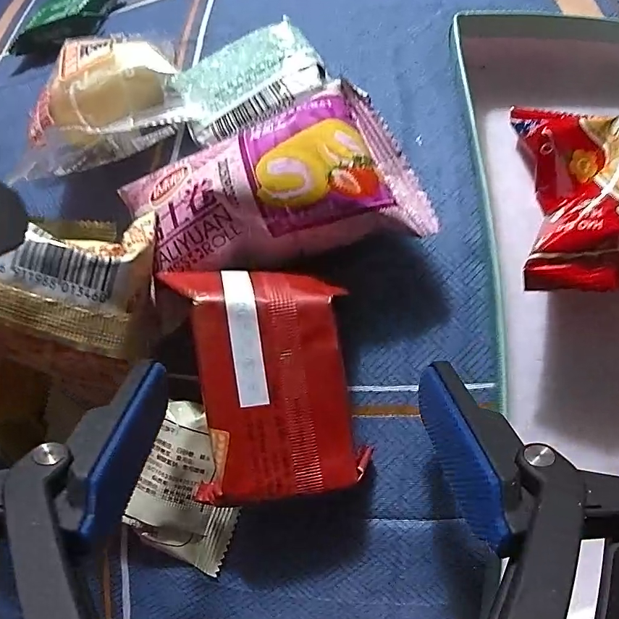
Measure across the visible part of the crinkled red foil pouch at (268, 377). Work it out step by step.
Actual size ≈ 4.0 cm
Edge pixels: (201, 389), (343, 365)
Size in pixels = √((343 − 201)² + (389 − 365)²) = 144 px
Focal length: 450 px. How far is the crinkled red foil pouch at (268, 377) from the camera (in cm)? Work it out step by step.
Distance from the camera = focal length × actual size ÷ size in pixels = 450 × 4.0 ÷ 144 = 12.5 cm
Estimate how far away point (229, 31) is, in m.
0.218
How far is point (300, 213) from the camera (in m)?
0.134
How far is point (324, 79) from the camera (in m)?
0.167
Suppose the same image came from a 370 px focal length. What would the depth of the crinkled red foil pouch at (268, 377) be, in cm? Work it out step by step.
Distance from the camera = focal length × actual size ÷ size in pixels = 370 × 4.0 ÷ 144 = 10.3 cm
